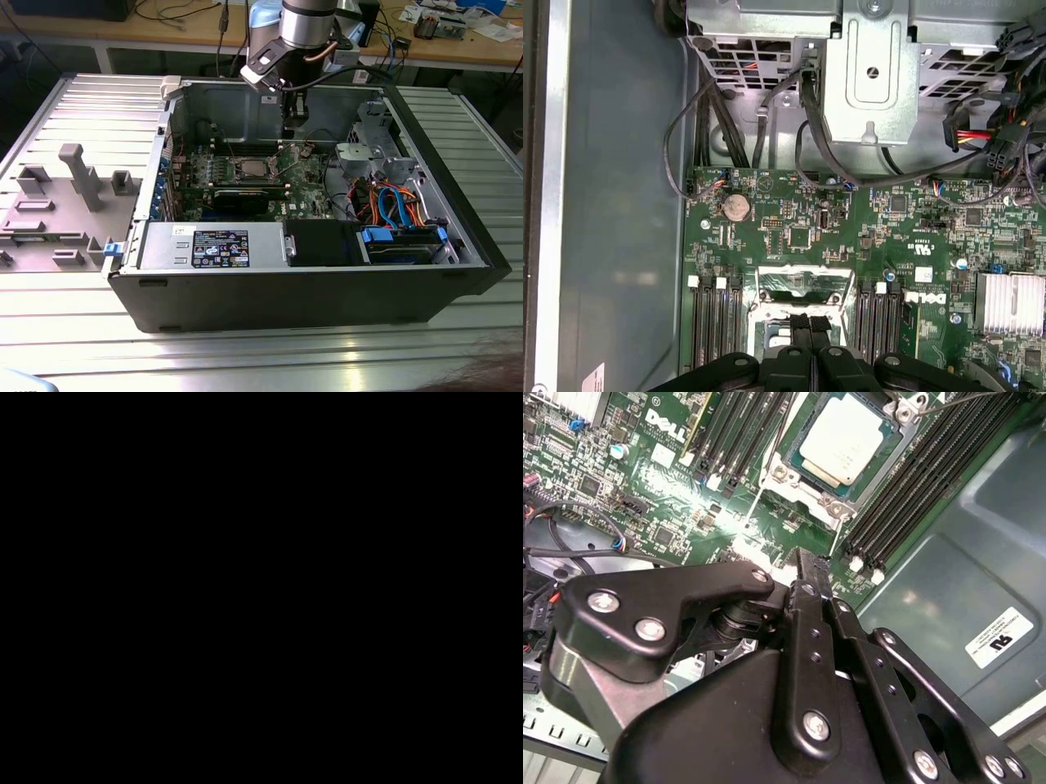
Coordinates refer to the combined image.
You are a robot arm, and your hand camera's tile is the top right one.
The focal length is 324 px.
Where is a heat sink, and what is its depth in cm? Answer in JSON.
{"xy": [1010, 303], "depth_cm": 23.6}
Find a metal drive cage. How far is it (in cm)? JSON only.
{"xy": [874, 73], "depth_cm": 16.5}
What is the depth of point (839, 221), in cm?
24.6
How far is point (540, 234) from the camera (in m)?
0.099
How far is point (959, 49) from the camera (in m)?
0.170
